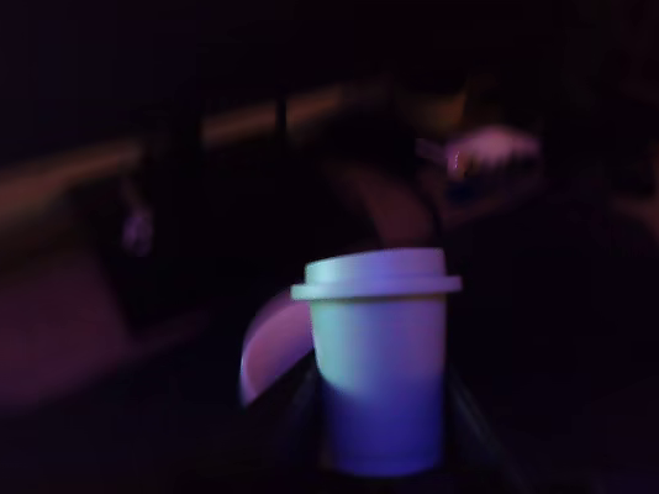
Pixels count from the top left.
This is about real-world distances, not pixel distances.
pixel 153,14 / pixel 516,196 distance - 29.6 cm.
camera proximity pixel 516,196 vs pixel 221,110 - Pixel 221,110.
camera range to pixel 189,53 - 31.1 cm.
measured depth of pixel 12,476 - 26.6 cm.
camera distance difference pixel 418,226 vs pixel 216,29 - 11.0 cm.
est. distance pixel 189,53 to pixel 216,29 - 2.0 cm.
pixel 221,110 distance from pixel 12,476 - 21.7 cm.
